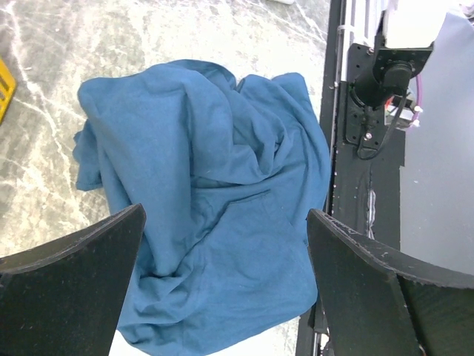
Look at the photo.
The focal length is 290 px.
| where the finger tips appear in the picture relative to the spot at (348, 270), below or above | above |
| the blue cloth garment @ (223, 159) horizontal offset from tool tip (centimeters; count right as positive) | -1.2 |
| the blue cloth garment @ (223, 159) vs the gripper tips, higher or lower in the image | higher |
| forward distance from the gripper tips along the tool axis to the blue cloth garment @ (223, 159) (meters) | 0.168 |
